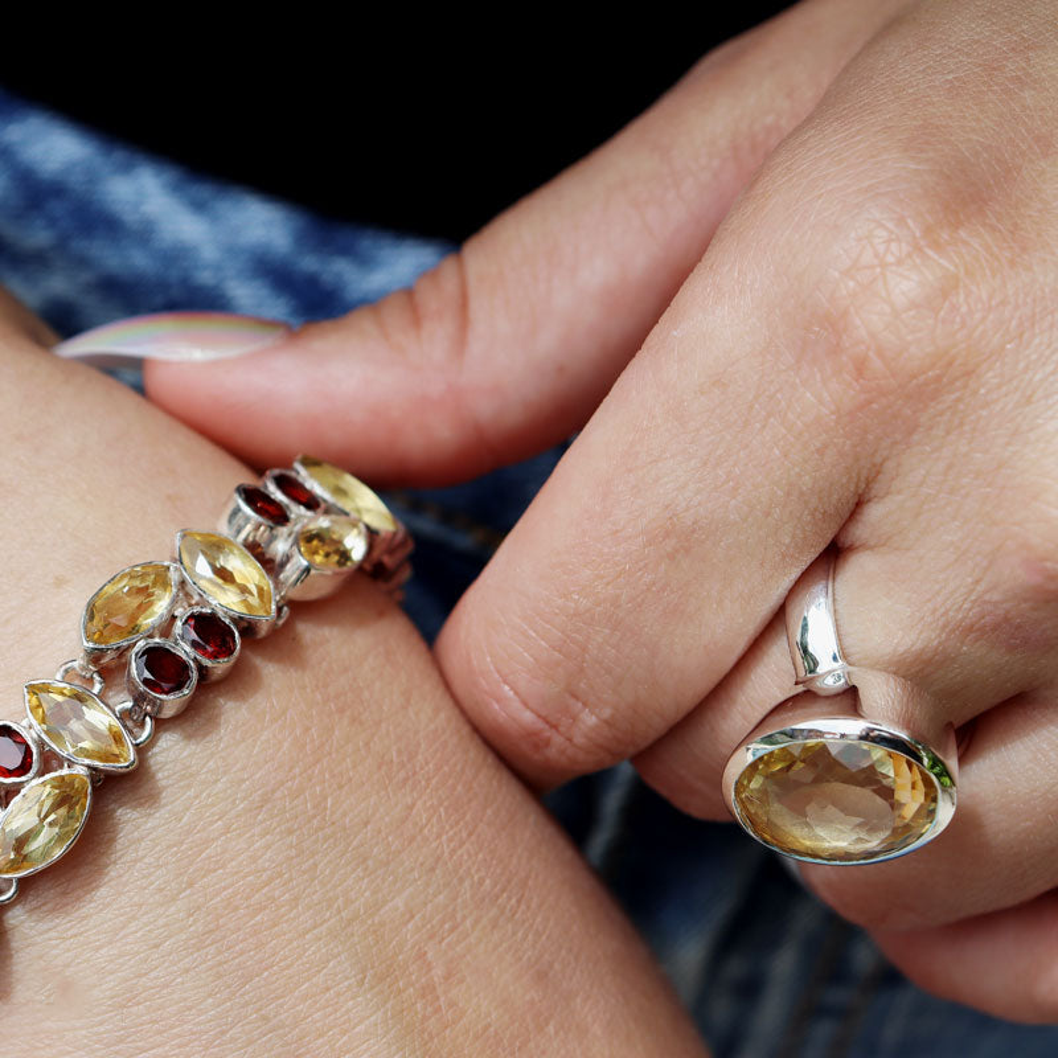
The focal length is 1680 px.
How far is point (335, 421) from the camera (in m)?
0.179
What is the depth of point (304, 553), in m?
0.156
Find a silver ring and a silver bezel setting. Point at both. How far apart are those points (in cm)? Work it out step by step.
Silver ring: pixel (840, 751), depth ~ 14.3 cm
Silver bezel setting: pixel (848, 735), depth ~ 14.1 cm
Offset across the image ~ 0.2 cm
Depth offset = 14.3 - 14.1 = 0.2 cm
Distance = sqrt(offset across the image**2 + depth offset**2) = sqrt(0.2**2 + 0.2**2) = 0.3 cm
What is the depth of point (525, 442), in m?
0.187
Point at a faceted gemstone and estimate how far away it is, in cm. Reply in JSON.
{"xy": [836, 800], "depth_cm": 14.6}
